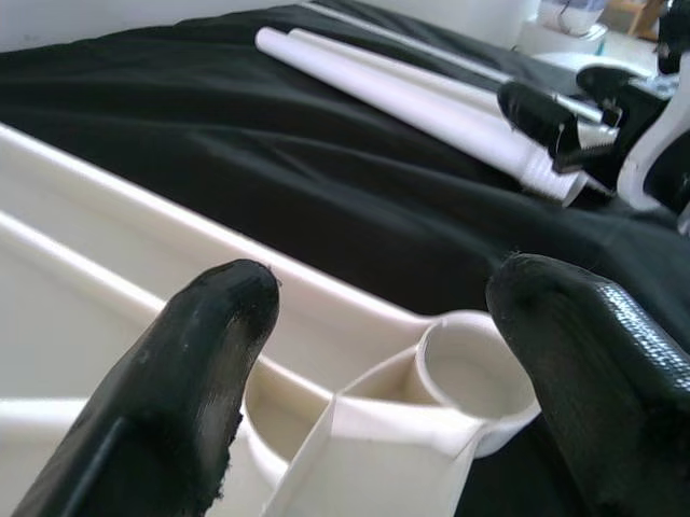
[request] Work out whether the spot at pixel (524, 283) or the spot at pixel (13, 406) is the more distant one.
[reply] The spot at pixel (13, 406)
[request] For this image, is the spot at pixel (563, 266) less than 0.04 m away from the camera?
[reply] No
[request] From the spot at pixel (631, 119), how far is the spot at pixel (624, 117)?
[reply] 0.005 m
